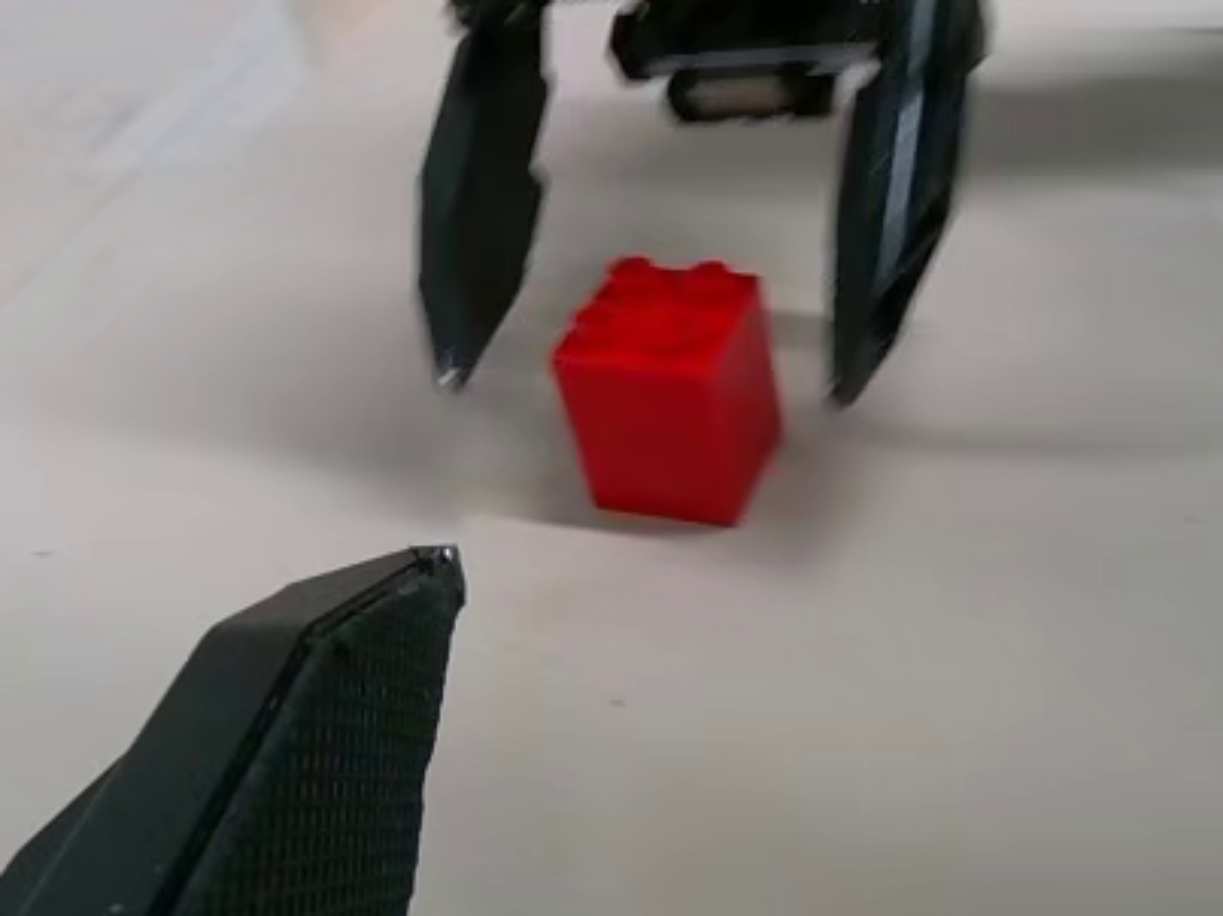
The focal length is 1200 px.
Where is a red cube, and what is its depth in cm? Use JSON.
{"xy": [672, 386], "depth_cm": 20.9}
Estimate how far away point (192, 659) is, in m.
0.074
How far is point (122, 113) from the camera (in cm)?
45.5
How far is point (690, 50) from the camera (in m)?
0.232
